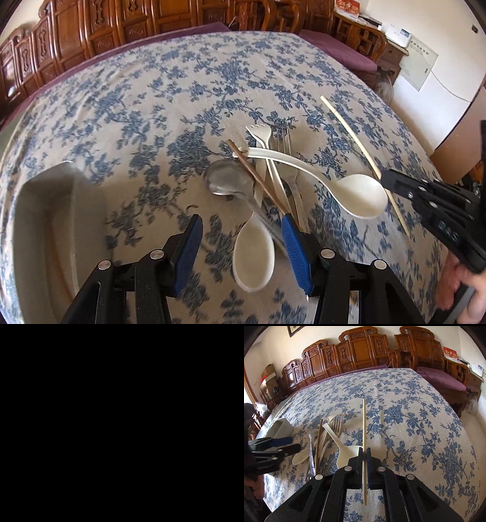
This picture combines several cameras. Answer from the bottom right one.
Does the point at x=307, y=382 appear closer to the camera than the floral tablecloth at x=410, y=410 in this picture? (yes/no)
No
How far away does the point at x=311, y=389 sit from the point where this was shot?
54.1 centimetres
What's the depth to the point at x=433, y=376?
53.4 centimetres
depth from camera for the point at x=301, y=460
16.4 centimetres
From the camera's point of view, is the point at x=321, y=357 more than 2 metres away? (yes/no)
No
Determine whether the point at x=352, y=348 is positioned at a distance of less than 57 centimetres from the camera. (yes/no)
No
